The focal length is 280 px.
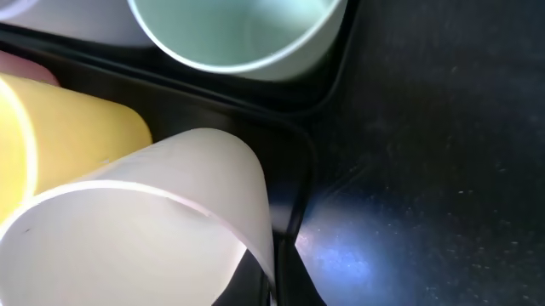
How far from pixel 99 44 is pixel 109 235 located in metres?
0.147

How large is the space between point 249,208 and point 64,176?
0.083 m

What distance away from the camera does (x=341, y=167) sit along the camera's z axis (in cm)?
16.7

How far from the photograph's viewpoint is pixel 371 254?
168 millimetres

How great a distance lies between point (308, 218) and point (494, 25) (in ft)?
0.474

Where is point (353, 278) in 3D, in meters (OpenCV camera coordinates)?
(0.051, 0.076, 0.171)

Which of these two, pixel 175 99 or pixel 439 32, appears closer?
pixel 439 32

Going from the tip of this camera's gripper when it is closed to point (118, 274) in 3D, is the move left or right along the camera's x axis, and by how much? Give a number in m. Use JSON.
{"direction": "left", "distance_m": 0.066}

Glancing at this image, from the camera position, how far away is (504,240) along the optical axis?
0.492 ft

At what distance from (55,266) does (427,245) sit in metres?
0.179

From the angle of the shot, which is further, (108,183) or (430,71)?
(430,71)

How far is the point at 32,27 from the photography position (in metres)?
0.211

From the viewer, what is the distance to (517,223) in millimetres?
148

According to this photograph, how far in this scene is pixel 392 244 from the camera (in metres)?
0.164

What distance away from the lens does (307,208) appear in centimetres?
17.4

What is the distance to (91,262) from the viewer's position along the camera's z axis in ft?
0.371

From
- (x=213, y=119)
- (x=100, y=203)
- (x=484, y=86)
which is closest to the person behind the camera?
(x=100, y=203)

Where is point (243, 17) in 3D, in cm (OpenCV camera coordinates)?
(-1.6, -8.5, 17.0)

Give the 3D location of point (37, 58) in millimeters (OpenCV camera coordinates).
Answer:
(-180, -75, 213)

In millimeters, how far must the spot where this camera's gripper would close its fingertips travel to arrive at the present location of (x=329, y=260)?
90

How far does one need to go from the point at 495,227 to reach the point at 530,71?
83mm

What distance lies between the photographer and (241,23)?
0.168 meters

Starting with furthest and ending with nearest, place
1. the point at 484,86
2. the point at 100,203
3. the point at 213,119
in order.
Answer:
1. the point at 213,119
2. the point at 484,86
3. the point at 100,203

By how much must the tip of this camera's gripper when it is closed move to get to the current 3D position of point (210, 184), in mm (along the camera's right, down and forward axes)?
(-20, -25, -8)

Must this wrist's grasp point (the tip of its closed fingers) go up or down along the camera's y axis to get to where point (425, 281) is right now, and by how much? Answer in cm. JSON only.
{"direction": "down", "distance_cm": 3.9}

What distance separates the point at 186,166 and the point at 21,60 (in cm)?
21.1
